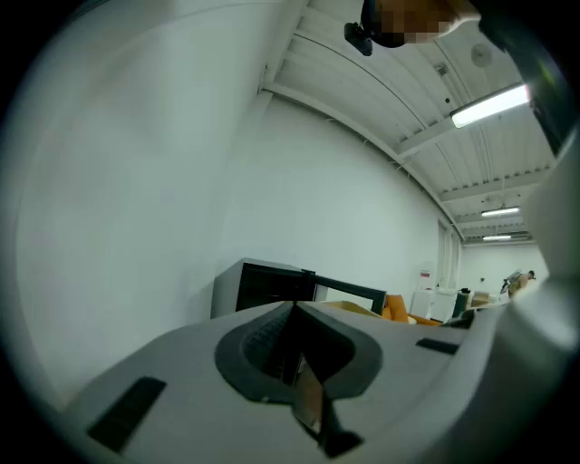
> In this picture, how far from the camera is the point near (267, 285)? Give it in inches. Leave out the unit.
29.1
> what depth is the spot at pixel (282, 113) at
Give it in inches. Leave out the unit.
46.4
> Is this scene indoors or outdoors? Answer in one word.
Indoors
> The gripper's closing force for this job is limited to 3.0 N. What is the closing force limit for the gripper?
3.0 N
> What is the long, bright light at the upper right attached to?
The bright light is mounted on the white ceiling.
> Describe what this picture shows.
A wide-angle view of a white-walled room with ceiling lights, a grey box-like appliance with a dark front, and part of a gripper in the foreground.
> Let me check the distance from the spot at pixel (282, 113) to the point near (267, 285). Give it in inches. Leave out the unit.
63.4
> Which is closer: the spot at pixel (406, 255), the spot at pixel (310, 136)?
spot at pixel (310, 136)
